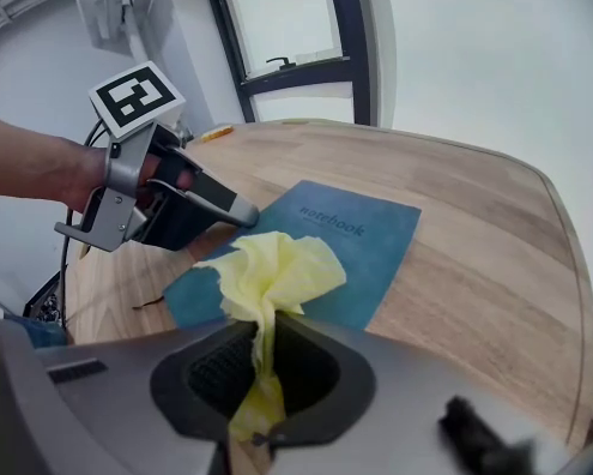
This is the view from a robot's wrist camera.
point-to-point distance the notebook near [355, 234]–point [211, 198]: 129 millimeters.
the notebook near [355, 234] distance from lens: 158 millimeters.
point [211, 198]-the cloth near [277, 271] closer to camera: The cloth near [277, 271].
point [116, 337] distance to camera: 116 millimeters.
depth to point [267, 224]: 187 millimeters.
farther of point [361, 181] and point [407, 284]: Point [361, 181].
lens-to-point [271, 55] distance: 775 millimeters.
